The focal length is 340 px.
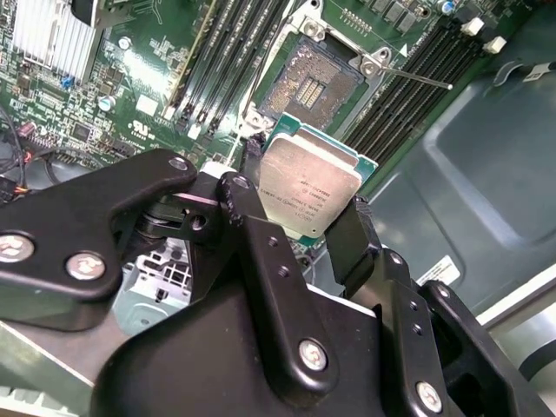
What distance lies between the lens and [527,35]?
21.1 cm

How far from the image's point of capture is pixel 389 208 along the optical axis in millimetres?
260

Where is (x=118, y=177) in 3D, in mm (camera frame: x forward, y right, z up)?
(87, -40, 7)

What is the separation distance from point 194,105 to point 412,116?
157 mm

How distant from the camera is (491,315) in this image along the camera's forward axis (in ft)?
0.48

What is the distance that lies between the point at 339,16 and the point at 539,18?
12.1 cm

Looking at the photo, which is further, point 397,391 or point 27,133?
point 27,133

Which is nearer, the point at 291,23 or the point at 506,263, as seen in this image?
the point at 506,263

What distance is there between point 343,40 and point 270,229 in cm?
17.4

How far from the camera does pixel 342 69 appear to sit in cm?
23.0

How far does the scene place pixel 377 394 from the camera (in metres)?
0.07

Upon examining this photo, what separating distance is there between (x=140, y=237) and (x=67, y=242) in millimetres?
37

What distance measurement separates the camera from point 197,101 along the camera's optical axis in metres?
0.24

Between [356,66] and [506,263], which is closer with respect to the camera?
[506,263]

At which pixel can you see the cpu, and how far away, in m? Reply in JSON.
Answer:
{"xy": [312, 175], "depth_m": 0.143}

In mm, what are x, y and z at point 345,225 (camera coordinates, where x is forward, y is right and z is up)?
(147, 29, -8)

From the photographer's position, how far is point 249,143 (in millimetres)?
145

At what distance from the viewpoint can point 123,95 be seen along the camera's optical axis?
0.24 metres
